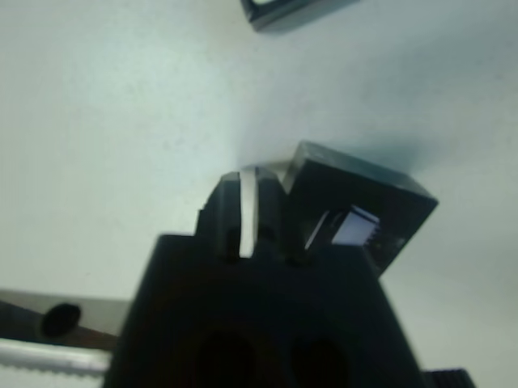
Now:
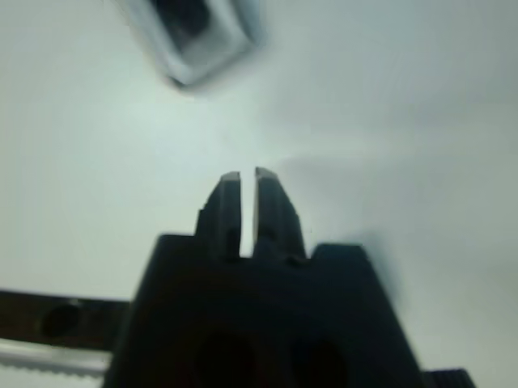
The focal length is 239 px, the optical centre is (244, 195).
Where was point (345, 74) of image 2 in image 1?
[500, 13]
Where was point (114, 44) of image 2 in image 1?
out of view
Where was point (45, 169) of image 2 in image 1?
[11, 138]
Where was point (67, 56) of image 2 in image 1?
out of view
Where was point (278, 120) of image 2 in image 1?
[387, 73]
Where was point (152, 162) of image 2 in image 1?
[175, 133]
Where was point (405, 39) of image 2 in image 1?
out of view
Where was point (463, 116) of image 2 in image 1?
out of view
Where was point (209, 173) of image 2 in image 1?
[261, 151]
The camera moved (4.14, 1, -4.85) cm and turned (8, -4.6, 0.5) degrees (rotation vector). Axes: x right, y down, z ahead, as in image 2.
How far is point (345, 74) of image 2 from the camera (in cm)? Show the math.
Same point in image 1: (500, 13)
Lens distortion: too large to triangulate
Depth ≈ 12.4 cm
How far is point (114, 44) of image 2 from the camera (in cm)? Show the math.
Same point in image 1: out of view, so can't triangulate
Depth ≈ 14.4 cm
